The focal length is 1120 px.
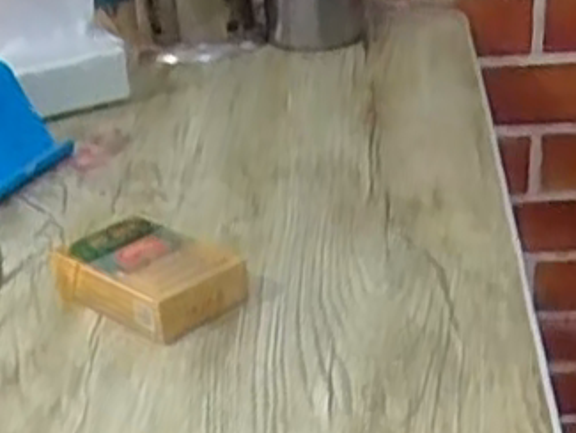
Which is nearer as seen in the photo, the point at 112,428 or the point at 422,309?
the point at 112,428

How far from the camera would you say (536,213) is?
1.138 metres

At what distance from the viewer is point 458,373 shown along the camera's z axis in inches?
19.30

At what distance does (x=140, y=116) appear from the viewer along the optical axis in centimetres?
79.9

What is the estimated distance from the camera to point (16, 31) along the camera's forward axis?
0.807 meters

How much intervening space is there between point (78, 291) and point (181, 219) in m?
0.107

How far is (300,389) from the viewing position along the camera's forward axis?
19.01 inches

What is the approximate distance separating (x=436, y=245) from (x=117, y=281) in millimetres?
167

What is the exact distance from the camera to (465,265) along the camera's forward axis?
57.2cm

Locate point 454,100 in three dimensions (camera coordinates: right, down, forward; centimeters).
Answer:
(12.8, -8.9, 85.9)

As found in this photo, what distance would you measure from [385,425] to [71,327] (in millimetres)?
178

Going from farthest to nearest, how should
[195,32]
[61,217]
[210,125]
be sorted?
[195,32] → [210,125] → [61,217]

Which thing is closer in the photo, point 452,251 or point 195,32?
point 452,251

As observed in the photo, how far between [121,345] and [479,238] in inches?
7.94

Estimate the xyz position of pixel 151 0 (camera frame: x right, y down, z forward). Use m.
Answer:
(-0.108, -0.171, 0.908)

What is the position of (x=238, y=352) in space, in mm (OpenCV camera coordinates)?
(-22, 61, 507)

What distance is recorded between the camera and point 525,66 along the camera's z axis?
104.9cm

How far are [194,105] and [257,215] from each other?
7.82 inches

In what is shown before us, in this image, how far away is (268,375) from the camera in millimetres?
494

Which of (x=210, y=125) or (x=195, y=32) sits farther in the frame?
(x=195, y=32)

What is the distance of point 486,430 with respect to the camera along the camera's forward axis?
0.440 m

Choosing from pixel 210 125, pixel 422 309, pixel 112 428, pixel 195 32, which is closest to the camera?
pixel 112 428

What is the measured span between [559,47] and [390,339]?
59.7 cm
